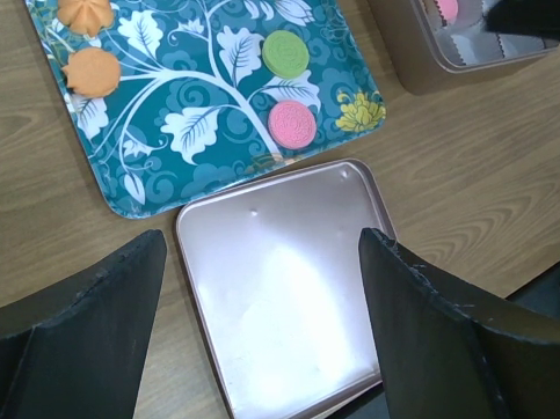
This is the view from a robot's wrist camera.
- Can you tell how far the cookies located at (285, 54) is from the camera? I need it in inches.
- 16 in.
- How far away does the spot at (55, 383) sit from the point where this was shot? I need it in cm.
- 7 cm.
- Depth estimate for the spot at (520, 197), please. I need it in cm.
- 50 cm.
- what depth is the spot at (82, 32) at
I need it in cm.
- 34 cm.
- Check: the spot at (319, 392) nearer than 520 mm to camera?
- Yes.
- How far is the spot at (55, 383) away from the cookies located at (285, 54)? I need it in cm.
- 37 cm.
